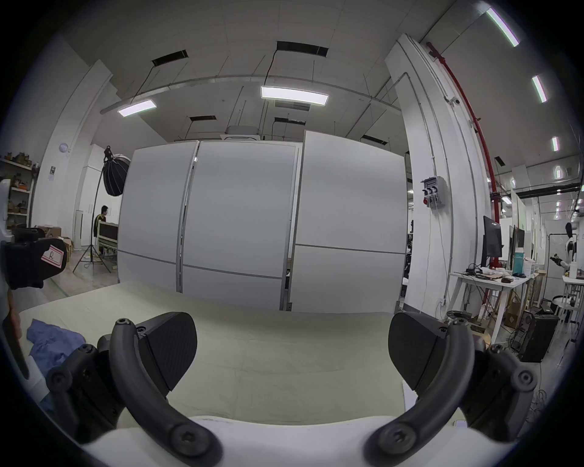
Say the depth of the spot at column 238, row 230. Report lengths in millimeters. 1433
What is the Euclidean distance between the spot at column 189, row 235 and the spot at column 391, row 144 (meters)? 8.282
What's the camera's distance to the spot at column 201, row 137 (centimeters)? 689.1
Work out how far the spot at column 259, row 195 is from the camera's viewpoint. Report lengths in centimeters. 145.5
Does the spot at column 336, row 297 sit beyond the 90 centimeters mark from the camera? Yep.
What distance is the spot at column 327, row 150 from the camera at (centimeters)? 150.5
